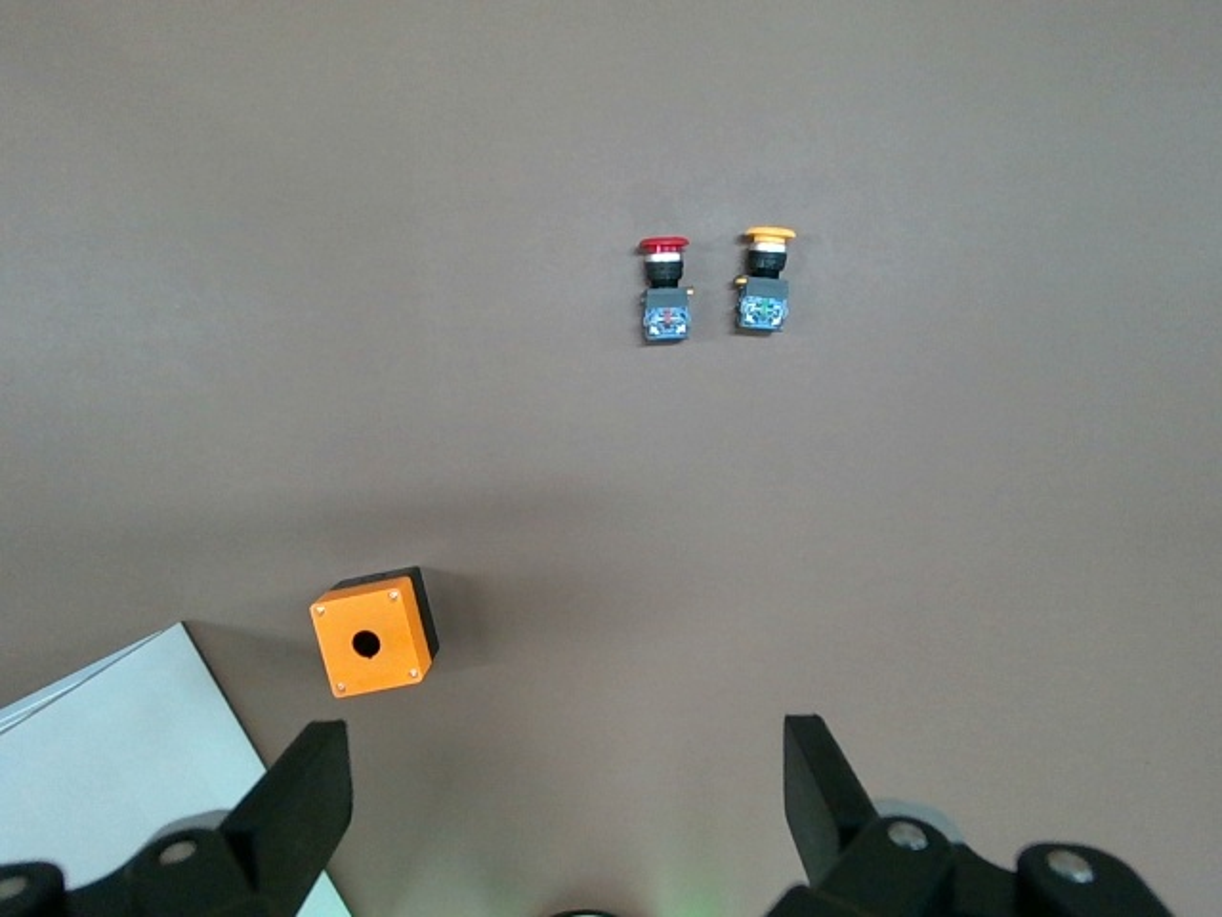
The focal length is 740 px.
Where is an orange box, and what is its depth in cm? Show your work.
Pixel: (375, 631)
Edges: (319, 647), (432, 619)
Apparent span = sqrt((432 - 319)^2 + (647 - 619)^2) = 116 px
Actual span ≈ 8.8 cm
Distance = focal length * actual span / apparent span = 740 * 8.8 / 116 = 56.1 cm
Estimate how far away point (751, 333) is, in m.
0.599
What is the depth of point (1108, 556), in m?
0.628
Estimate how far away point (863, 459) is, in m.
0.614
